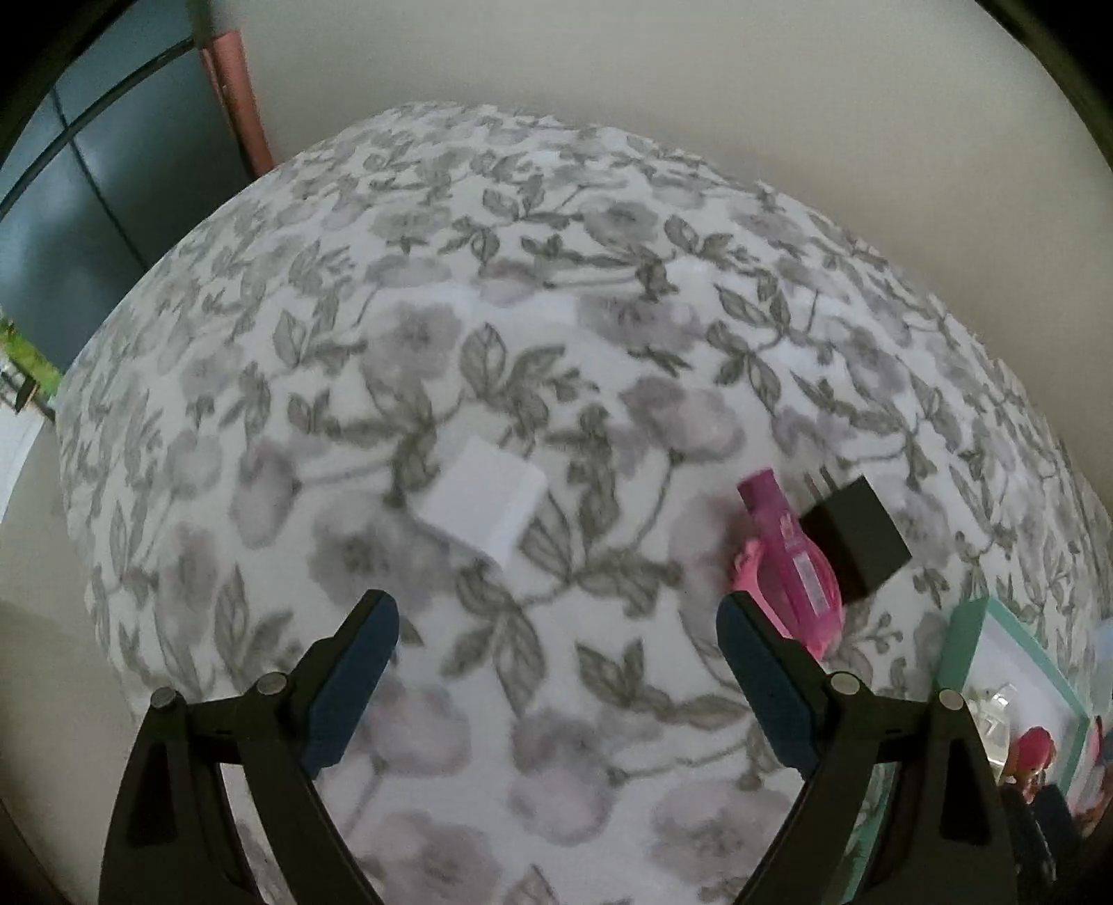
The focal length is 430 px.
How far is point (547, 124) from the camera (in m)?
0.38
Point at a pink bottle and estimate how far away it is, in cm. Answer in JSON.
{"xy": [794, 564], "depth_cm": 15.6}
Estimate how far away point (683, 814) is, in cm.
13.7
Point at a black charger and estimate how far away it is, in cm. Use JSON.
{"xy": [858, 540], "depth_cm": 15.8}
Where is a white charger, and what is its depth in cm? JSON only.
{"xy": [485, 507], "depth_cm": 16.8}
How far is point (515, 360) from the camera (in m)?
0.22
